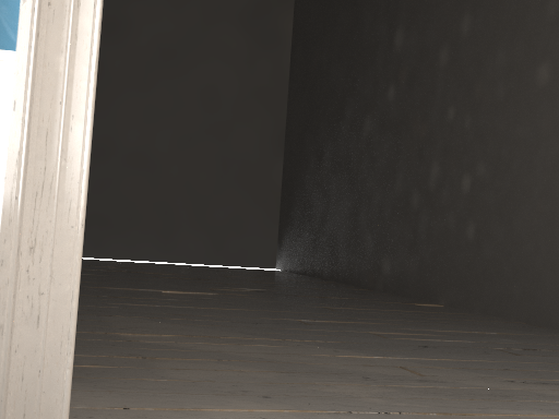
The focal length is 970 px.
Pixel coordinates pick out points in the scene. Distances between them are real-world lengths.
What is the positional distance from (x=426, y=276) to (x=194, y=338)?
2655mm

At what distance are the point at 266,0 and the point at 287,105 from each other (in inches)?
35.0

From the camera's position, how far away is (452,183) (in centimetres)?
508

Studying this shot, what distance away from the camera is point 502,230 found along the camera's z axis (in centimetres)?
457

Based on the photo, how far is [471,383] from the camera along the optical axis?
2.38 m

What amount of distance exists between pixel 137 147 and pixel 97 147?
31cm

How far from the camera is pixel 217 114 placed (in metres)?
7.82

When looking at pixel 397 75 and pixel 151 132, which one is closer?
pixel 397 75

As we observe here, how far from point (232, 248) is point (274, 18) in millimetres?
1937

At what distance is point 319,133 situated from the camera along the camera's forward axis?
714 cm

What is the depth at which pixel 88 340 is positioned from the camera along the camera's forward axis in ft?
8.66

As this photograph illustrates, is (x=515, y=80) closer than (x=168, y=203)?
Yes

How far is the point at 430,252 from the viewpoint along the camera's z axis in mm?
5268

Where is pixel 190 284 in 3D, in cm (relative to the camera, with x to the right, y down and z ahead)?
(-49, 41, 527)

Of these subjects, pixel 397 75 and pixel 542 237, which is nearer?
pixel 542 237

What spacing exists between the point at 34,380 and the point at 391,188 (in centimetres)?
444

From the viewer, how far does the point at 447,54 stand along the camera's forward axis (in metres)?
5.23

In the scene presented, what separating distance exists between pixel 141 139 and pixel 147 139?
52 millimetres

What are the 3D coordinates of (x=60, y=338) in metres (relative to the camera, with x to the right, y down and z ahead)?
(-0.35, 0.21, 1.55)

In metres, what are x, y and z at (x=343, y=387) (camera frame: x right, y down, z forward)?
(0.14, 0.39, 2.17)

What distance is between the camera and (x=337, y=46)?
6893mm

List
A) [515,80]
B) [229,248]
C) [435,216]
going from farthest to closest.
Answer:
1. [229,248]
2. [435,216]
3. [515,80]

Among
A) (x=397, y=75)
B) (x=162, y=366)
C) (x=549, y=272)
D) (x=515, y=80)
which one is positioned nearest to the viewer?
(x=162, y=366)
